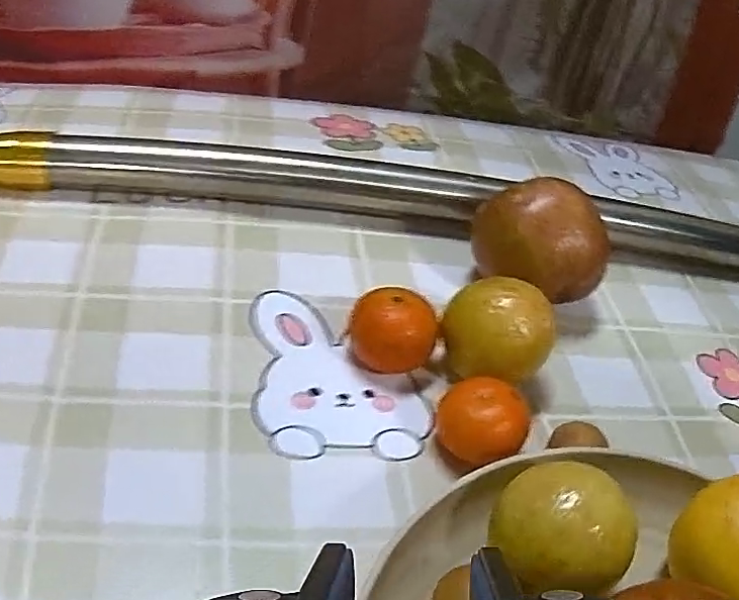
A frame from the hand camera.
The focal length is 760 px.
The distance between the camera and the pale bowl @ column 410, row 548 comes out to 21.3 cm.
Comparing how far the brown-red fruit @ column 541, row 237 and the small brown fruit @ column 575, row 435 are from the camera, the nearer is the small brown fruit.
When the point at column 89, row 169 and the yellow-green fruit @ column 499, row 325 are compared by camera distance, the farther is the point at column 89, row 169.
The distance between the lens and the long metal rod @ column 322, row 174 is 36.3 cm.
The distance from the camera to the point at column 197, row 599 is 20.7 cm.
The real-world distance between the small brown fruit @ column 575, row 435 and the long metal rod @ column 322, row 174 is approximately 17.8 cm.
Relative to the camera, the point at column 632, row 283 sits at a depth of 38.1 cm.
